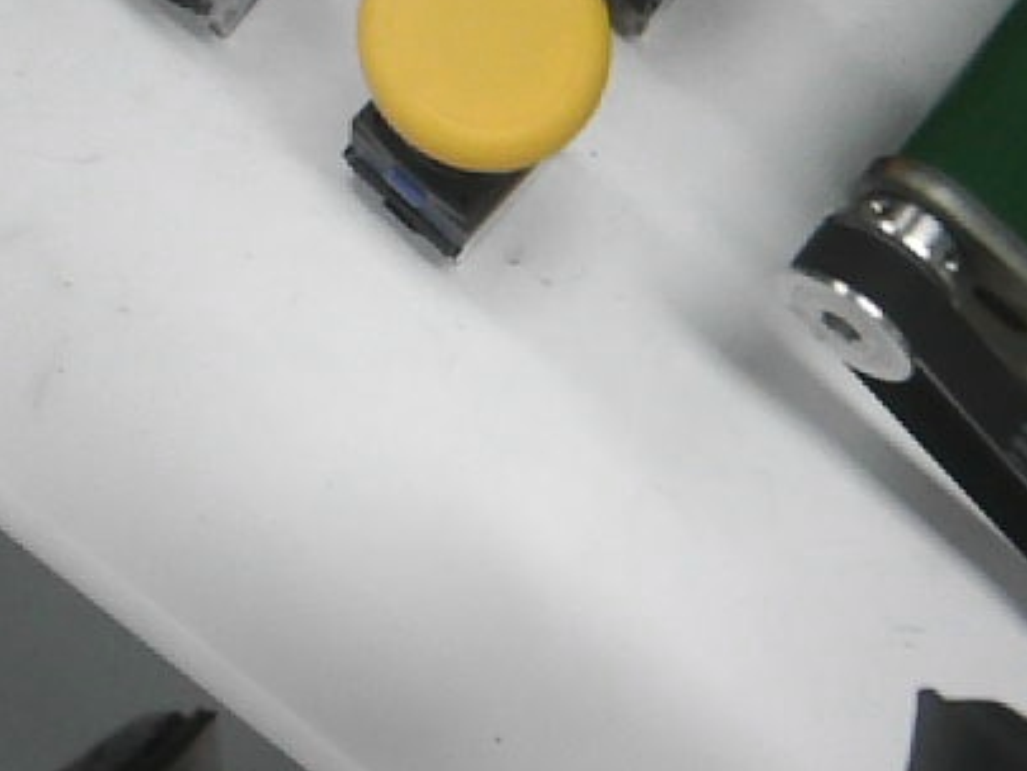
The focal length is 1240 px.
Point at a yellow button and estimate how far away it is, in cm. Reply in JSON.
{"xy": [485, 41], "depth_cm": 18.4}
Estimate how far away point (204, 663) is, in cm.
25.0
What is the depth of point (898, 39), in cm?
27.2
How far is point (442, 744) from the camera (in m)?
0.26
